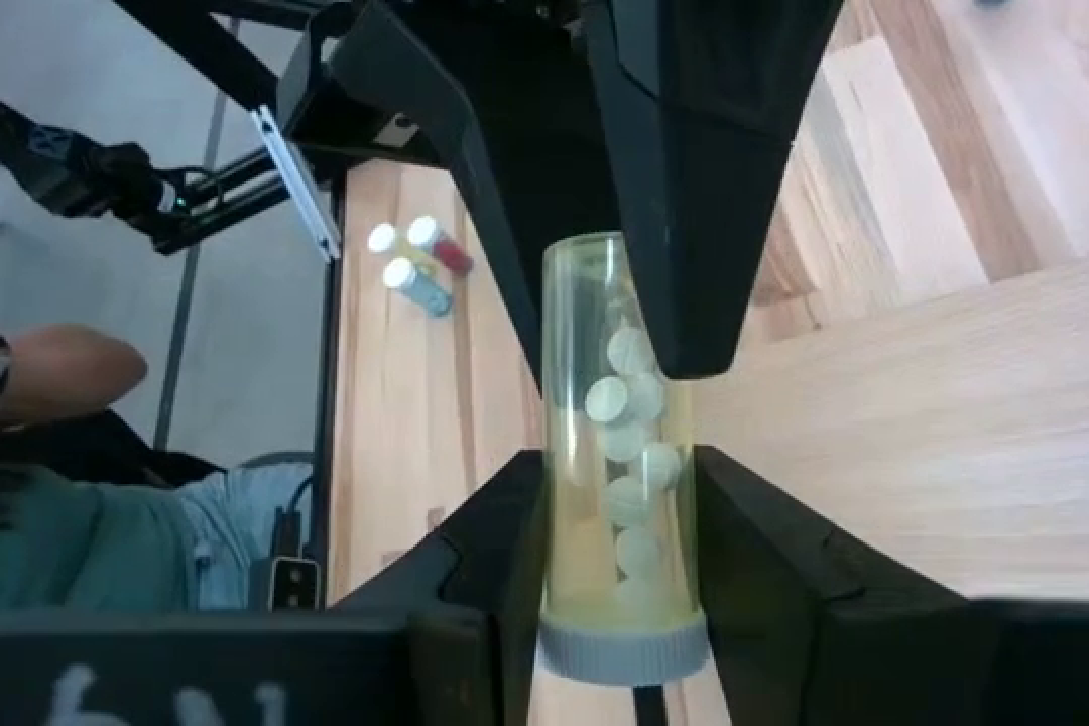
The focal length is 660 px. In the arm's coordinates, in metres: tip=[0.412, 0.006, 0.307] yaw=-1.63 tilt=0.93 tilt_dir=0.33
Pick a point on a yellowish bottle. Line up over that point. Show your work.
Yellowish bottle: at (624, 622)
Going straight down, the gripper lands at: (617, 475)
Offset right in the picture ≈ 0.004 m
Offset up in the picture ≈ -0.024 m
Picture right, in the arm's axes = (cos(yaw), sin(yaw)) = (cos(-1.63), sin(-1.63)) = (-0.059, -0.998)
Picture up, in the arm's axes = (-sin(yaw), cos(yaw)) = (0.998, -0.059)
Move = offset right × picture right + offset up × picture up = 0.004 × (-0.059, -0.998) + (-0.024) × (0.998, -0.059) = (-0.024, -0.003) m
Goal = tip + move = (0.412, 0.006) + (-0.024, -0.003) = (0.388, 0.003) m
Length of the move = √((-0.024)² + (-0.003)²) = 0.024 m
Already lined up (within 0.02 m)? 0.024 ≥ 0.02, so no
